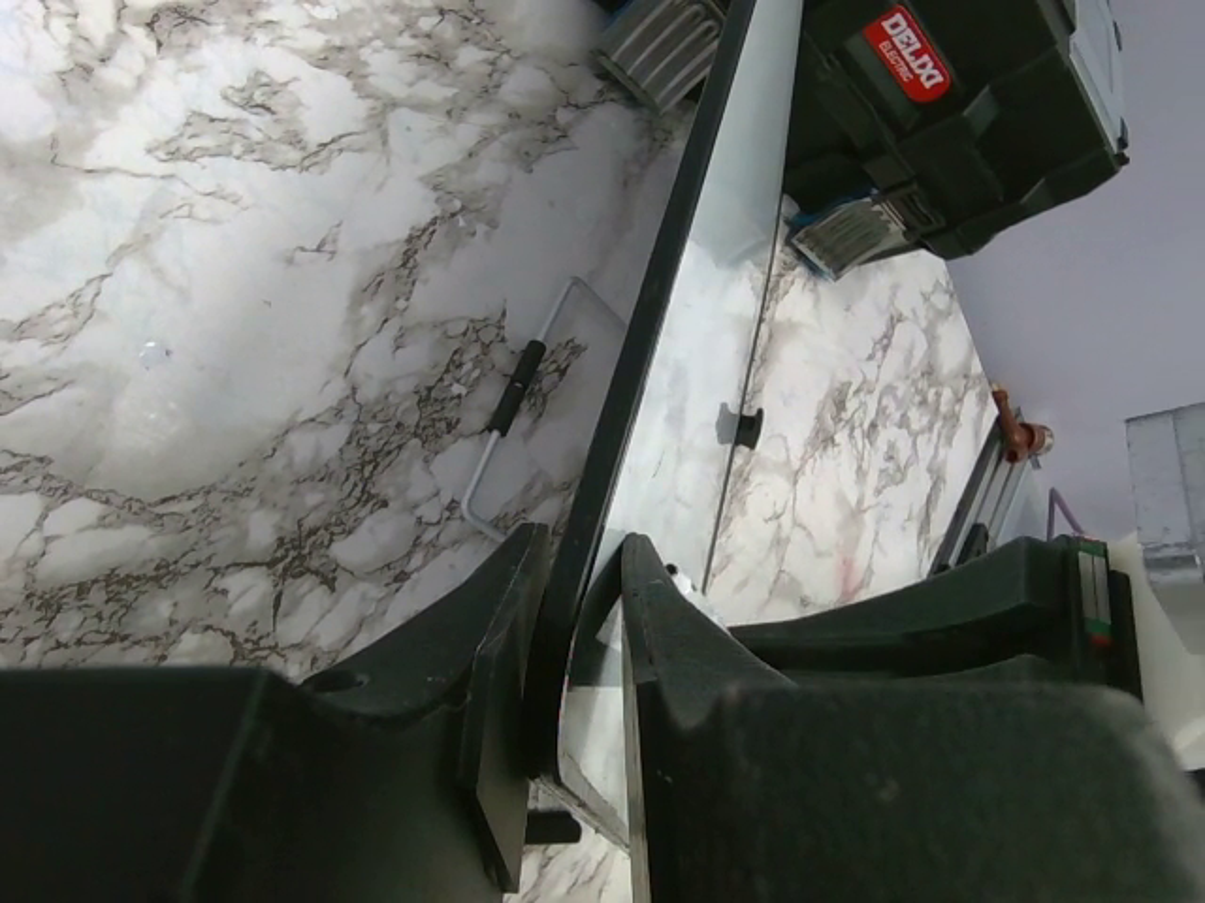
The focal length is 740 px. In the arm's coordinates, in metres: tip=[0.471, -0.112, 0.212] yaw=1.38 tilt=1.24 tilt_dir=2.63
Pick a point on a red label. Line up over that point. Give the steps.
Red label: pixel (897, 38)
Going straight down, the gripper lands at: (575, 553)
Error right in the image ≈ 0.272 m
Error up in the image ≈ 0.326 m
Image right, in the arm's axes = (cos(yaw), sin(yaw)) = (cos(1.38), sin(1.38)) = (0.190, 0.982)
Image up, in the arm's axes = (-sin(yaw), cos(yaw)) = (-0.982, 0.190)
Move = error right × image right + error up × image up = 0.272 × (0.190, 0.982) + 0.326 × (-0.982, 0.190) = (-0.268, 0.329) m
New position = tip + move = (0.471, -0.112) + (-0.268, 0.329) = (0.203, 0.217) m
Distance to move = √((-0.268)² + 0.329²) = 0.424 m
Lined up before the move (within 0.02 m)? 0.424 ≥ 0.02, so no
